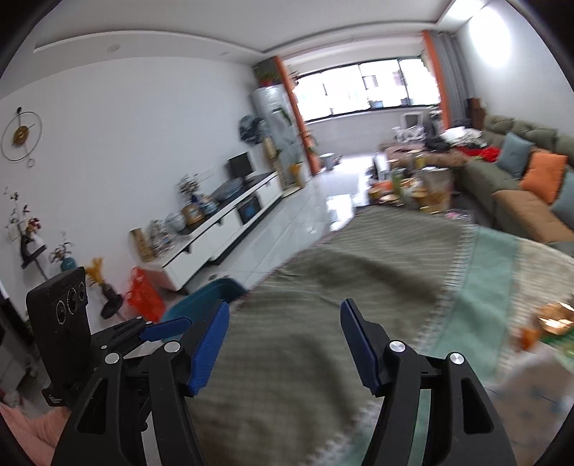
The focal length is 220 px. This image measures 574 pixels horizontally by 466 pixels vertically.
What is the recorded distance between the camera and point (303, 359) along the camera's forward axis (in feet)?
0.64

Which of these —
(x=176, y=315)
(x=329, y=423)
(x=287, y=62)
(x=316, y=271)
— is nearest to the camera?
(x=329, y=423)

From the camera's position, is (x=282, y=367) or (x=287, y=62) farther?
(x=287, y=62)

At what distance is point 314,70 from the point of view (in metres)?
3.58

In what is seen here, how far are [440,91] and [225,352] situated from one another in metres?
3.92

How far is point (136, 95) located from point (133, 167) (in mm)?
761

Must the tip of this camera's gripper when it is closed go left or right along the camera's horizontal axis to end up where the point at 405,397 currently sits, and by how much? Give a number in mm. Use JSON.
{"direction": "right", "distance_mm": 35}

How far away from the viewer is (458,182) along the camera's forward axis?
1627 mm

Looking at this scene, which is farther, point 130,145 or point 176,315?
point 130,145

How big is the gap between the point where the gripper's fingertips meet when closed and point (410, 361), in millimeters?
82

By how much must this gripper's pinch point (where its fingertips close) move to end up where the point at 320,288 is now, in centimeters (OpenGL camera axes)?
(4.7, -1.7, -15.1)

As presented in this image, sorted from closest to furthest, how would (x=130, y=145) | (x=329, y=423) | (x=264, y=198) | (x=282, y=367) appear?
(x=329, y=423), (x=282, y=367), (x=130, y=145), (x=264, y=198)

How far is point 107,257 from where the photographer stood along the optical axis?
1.24 m

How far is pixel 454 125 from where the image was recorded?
214.8cm

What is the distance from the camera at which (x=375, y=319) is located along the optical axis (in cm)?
21.0

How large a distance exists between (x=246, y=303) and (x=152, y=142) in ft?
6.59

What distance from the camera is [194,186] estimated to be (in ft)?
6.50

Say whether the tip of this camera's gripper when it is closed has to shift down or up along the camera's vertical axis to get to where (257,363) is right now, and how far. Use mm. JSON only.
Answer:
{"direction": "down", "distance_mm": 82}

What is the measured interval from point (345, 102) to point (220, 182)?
348.8 cm

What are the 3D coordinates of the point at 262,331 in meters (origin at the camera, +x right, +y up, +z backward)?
(-0.023, -0.095, -0.235)

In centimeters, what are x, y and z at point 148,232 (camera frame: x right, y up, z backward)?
(-112.2, 12.6, -159.0)

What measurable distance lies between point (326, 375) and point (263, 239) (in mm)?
1937

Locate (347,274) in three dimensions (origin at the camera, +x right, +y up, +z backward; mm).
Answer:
(81, -34, -274)

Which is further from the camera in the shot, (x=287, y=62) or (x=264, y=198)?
(x=287, y=62)

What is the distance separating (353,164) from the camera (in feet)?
12.02

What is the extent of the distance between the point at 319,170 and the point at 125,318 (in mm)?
3492

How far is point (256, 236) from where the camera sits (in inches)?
86.56
